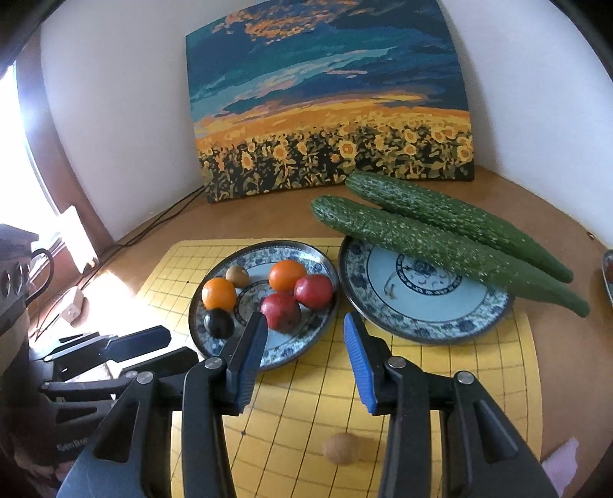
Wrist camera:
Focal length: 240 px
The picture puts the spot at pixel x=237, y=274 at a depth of 0.224 m.
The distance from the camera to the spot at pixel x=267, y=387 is 0.160 m.
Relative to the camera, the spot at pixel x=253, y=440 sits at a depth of 0.129 m.
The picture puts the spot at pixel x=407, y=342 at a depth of 0.163 m.
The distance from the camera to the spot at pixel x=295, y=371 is 0.166 m.
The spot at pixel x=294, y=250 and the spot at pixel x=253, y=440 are 0.186 m apart.
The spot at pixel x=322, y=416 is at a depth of 0.136 m.
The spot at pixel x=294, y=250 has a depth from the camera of 0.250 m.
